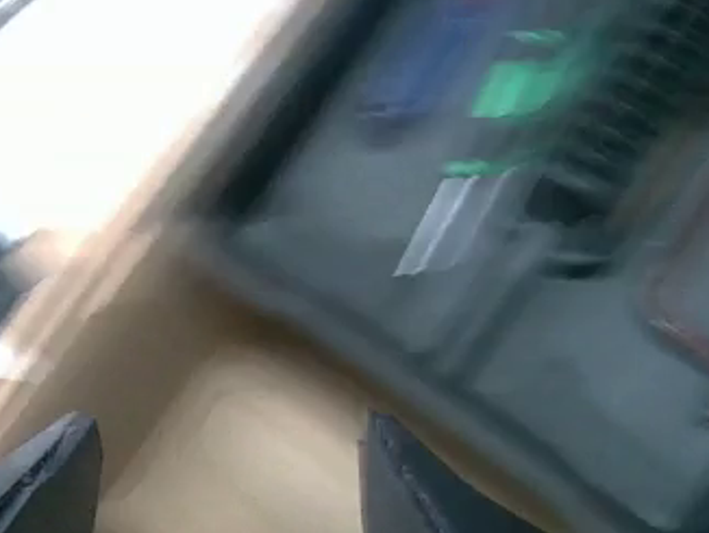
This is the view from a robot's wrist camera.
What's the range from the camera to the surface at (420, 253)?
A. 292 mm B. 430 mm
A.
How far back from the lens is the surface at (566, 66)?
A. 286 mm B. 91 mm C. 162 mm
A.
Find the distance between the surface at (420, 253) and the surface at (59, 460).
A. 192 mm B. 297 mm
A.
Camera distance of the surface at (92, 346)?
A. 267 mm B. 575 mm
A.
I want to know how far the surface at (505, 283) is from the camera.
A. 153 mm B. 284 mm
B.
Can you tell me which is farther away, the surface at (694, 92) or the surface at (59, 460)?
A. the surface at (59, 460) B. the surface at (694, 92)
B.
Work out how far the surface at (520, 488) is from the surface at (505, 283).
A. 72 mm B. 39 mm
A.
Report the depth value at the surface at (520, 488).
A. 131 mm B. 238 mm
B.
